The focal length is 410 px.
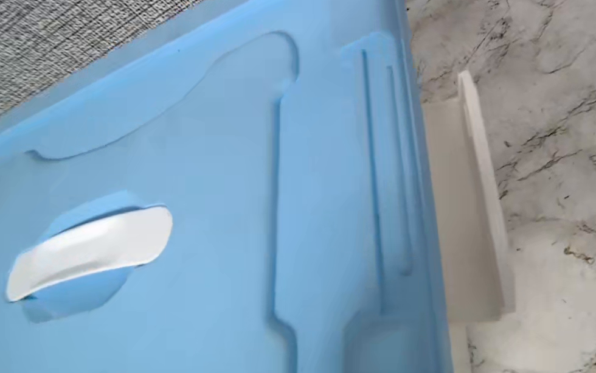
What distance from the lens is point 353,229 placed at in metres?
0.126

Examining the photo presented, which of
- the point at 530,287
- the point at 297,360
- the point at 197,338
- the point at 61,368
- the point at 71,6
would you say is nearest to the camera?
the point at 297,360

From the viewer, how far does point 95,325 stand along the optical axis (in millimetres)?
186

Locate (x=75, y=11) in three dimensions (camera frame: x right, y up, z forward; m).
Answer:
(-0.216, 0.163, 0.483)

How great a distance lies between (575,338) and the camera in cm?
21.7

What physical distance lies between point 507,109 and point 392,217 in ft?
0.774

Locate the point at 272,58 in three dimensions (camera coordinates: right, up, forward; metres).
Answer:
(-0.008, 0.050, 0.181)

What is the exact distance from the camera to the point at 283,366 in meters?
0.126

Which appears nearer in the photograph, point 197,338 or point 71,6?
point 197,338

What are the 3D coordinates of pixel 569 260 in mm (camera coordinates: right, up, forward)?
(178, -45, 235)

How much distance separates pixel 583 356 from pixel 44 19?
56.3cm

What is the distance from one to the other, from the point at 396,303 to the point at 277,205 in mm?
57

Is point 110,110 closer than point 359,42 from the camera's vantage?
No

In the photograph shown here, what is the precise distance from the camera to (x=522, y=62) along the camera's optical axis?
0.307m

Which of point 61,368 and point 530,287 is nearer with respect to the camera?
point 61,368

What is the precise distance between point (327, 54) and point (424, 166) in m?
0.063

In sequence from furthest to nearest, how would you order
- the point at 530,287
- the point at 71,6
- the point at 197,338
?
the point at 71,6, the point at 530,287, the point at 197,338

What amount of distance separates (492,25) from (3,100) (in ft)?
1.848

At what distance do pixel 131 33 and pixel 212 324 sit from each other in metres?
0.428

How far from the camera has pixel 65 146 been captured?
25.8 centimetres

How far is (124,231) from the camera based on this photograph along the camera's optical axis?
19.4 centimetres

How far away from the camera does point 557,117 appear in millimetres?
274

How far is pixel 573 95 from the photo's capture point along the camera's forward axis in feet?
0.892
